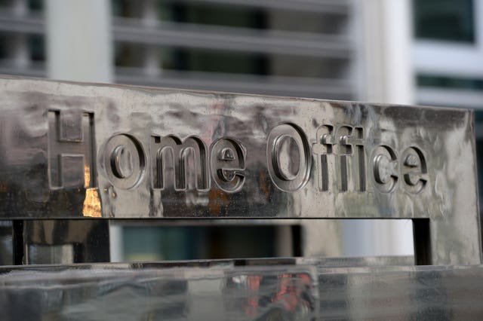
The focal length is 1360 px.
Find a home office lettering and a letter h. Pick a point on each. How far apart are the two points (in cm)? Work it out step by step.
Home office lettering: pixel (229, 159), depth ≈ 229.0 cm
Letter h: pixel (71, 149), depth ≈ 215.5 cm
Gap across the image ≈ 25.0 cm
Depth gap = 229.0 - 215.5 = 13.5 cm
Straight-line distance = sqrt(gap across the image^2 + depth gap^2) = sqrt(25.0^2 + 13.5^2) = 28.4 cm
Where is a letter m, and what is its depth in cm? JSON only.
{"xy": [179, 163], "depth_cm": 224.5}
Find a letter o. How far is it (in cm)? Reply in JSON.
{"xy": [285, 156], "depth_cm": 235.1}
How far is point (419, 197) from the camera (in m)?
2.485
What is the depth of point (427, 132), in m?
2.509
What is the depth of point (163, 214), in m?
2.212
